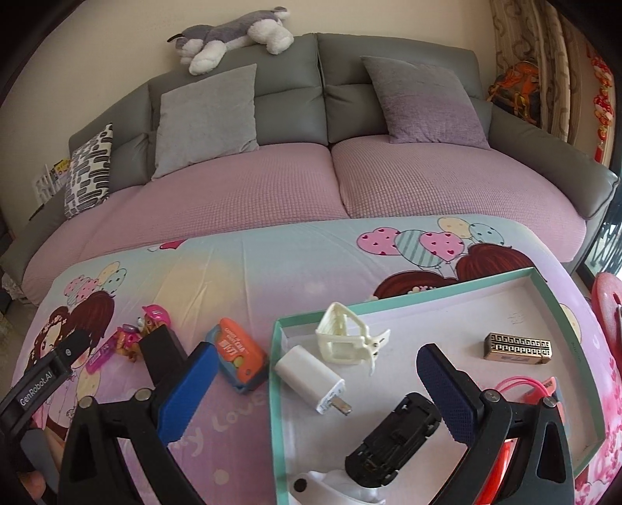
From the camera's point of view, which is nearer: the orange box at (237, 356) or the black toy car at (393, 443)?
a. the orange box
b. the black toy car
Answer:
b
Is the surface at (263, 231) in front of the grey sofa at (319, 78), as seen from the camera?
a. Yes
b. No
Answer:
a
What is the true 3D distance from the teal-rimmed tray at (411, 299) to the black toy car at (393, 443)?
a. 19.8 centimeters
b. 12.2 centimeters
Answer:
b
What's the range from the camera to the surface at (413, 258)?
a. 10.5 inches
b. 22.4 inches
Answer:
a
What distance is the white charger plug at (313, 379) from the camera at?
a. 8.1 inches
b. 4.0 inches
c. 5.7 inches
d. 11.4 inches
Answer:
c
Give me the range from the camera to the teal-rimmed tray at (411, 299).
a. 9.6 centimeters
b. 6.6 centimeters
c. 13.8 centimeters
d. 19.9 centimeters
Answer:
d
